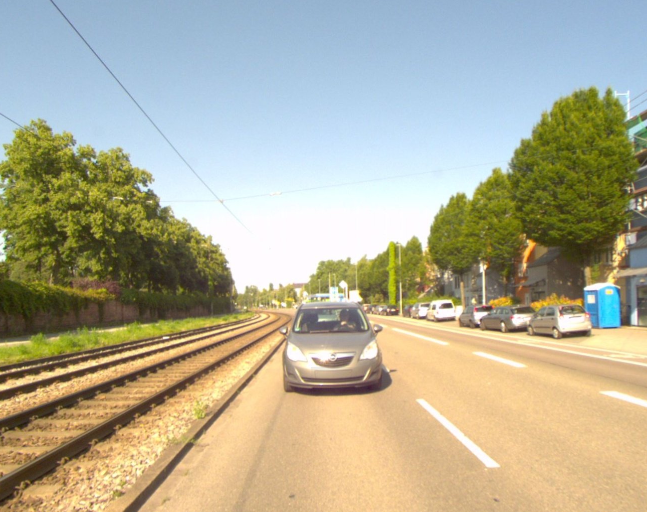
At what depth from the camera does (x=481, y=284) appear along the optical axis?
44186mm

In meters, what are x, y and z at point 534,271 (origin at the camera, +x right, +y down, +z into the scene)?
(15.30, 1.30, 33.41)

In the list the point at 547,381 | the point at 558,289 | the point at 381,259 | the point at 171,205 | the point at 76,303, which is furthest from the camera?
the point at 381,259

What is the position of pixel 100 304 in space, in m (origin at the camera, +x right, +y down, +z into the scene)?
(-15.67, 3.51, 31.55)

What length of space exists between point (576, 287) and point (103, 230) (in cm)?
3386

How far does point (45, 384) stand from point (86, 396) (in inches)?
101

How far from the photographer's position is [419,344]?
17.3 metres

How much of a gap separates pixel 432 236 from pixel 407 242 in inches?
736

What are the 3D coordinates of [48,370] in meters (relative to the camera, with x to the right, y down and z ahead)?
(-7.38, 3.07, 11.83)

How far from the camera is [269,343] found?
19.7 m

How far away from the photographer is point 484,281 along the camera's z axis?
38135 millimetres

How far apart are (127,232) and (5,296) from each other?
17446mm

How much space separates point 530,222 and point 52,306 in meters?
27.4

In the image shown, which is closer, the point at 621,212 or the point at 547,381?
the point at 547,381

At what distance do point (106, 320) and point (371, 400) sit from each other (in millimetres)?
30249

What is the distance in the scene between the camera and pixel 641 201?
2654cm

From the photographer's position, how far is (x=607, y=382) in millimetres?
8702

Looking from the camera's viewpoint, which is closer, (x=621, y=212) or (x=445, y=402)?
(x=445, y=402)

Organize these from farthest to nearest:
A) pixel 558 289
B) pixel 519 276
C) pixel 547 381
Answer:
pixel 519 276, pixel 558 289, pixel 547 381

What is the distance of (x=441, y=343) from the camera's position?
17016 millimetres

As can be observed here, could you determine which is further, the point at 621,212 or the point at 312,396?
the point at 621,212

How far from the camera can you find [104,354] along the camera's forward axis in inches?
644

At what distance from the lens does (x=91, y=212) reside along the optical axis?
34.2 m
